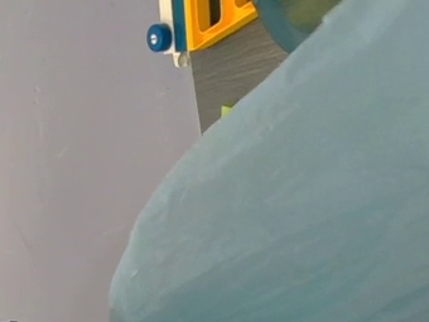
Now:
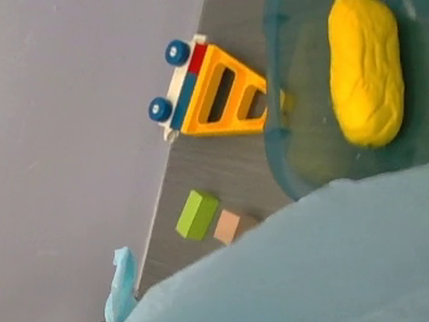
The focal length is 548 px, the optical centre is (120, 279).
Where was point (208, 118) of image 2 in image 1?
[210, 21]
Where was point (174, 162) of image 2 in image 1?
[200, 86]
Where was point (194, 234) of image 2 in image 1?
hidden
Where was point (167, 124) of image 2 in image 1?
[172, 49]
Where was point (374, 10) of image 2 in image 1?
out of view
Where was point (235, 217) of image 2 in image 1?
hidden
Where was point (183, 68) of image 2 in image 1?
out of view
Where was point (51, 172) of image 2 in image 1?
[82, 150]
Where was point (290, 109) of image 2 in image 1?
out of view
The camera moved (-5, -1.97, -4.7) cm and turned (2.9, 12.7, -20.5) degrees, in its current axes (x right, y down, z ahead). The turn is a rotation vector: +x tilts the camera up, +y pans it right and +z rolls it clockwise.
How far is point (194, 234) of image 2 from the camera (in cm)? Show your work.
In image 1: hidden, so can't triangulate
Depth ≈ 60.8 cm
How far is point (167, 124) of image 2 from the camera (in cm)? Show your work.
In image 1: (172, 49)
Lens distortion: small
With the camera's turn undone = (172, 49) rotated by (-2.9, -12.7, 20.5) degrees = (123, 93)
Shift in x = 123 - 167 = -44 px
Pixels from centre = 123 - 120 = 3 px
Depth = (focal length · move right - pixels from centre · move ahead) / shift = (548 · (-5) - 3 · (-4.7)) / (-44) = (-2740 - (-14.1)) / (-44) = -2725.9 / (-44) = 62.0 cm
